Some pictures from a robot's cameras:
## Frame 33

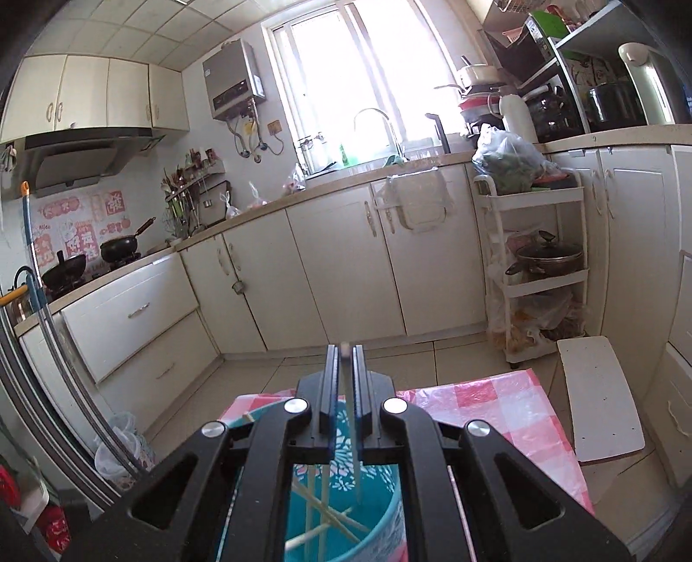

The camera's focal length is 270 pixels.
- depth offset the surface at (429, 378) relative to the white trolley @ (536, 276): 252mm.
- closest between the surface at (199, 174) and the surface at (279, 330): The surface at (279, 330).
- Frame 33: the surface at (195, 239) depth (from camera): 1219mm.
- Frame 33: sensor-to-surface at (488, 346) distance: 999mm.
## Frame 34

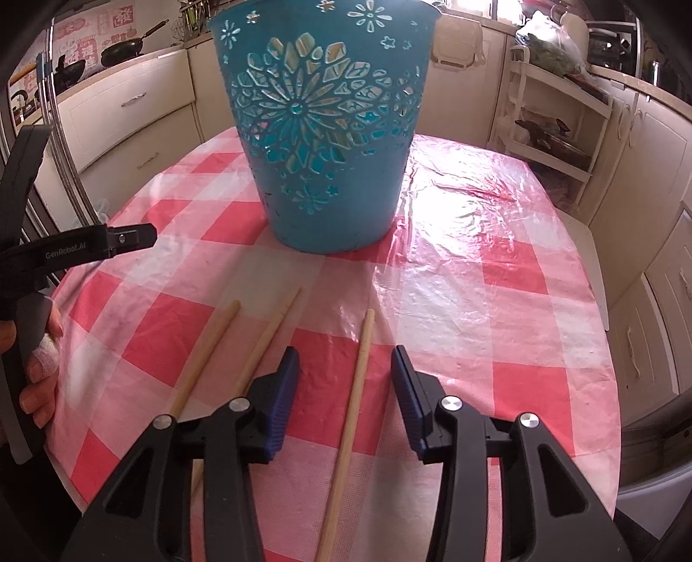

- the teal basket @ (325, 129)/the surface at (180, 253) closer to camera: The teal basket @ (325, 129).
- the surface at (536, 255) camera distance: 176mm.
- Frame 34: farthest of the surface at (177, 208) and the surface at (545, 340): The surface at (177, 208).
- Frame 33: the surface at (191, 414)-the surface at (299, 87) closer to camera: The surface at (191, 414).
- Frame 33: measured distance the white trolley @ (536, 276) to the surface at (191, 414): 1580mm.
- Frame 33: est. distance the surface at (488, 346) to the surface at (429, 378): 303mm.
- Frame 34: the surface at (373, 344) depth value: 135mm.
